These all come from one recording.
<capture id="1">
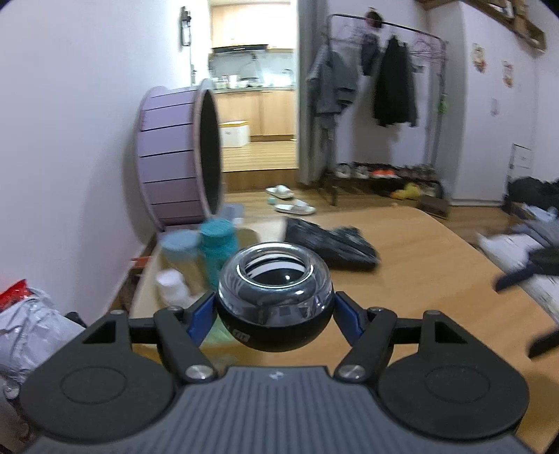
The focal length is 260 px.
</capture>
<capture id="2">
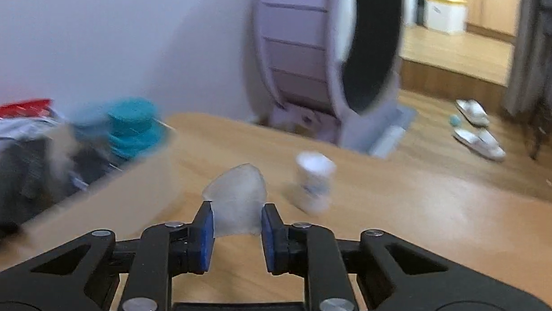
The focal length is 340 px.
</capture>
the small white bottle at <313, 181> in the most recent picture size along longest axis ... 5.3 cm
